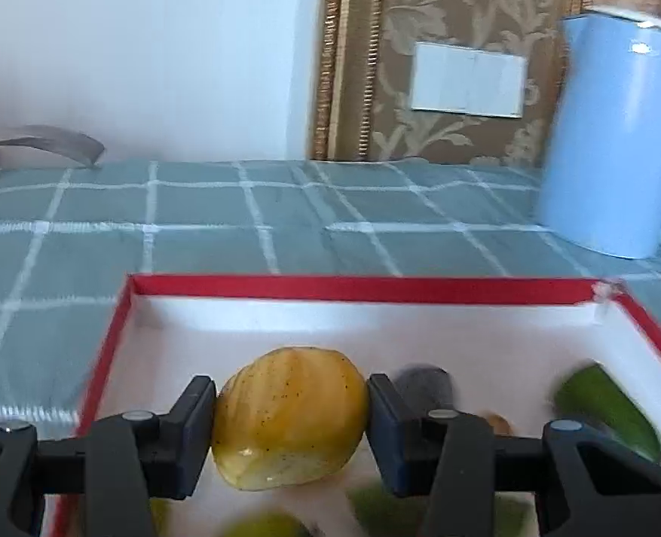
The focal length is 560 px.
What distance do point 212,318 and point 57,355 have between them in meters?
0.092

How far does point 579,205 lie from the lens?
505 mm

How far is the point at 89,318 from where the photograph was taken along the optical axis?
12.50 inches

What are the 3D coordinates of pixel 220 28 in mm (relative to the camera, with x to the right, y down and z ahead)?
(-140, -312, 677)

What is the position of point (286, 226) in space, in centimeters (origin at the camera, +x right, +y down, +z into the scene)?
(-3.6, -3.5, 46.8)

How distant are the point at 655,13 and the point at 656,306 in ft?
2.272

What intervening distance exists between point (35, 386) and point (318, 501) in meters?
0.154

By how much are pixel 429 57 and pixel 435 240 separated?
32.5cm

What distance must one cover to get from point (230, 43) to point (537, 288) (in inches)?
20.80

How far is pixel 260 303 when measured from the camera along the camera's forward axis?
32.1cm

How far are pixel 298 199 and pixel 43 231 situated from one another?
0.764ft

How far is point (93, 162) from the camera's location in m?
0.549

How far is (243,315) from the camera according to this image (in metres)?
0.320

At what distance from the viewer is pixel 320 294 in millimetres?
326

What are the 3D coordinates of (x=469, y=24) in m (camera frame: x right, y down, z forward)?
(0.188, -0.319, 0.680)

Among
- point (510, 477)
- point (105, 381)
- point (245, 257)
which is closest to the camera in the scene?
point (510, 477)

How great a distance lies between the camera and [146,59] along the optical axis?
0.667 meters

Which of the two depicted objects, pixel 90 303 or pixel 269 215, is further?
pixel 269 215

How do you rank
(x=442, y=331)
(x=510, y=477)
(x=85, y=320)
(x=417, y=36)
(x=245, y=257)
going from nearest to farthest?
(x=510, y=477), (x=85, y=320), (x=442, y=331), (x=245, y=257), (x=417, y=36)

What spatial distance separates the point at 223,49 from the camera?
690mm

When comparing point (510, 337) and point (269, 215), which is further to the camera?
point (269, 215)

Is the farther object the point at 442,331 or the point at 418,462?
the point at 442,331

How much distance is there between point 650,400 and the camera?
295 mm
